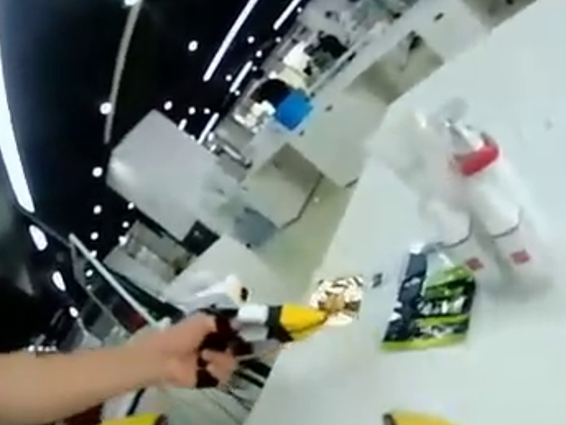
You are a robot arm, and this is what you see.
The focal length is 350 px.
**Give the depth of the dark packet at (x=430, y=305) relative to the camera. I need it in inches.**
13.5 in

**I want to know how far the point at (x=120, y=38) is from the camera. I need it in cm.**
291.7 cm

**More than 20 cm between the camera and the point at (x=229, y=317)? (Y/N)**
Y

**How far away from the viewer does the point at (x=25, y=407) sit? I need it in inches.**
10.5 in

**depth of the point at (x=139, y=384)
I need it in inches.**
13.7 in

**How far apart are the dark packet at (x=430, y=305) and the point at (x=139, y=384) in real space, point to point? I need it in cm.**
35.1 cm

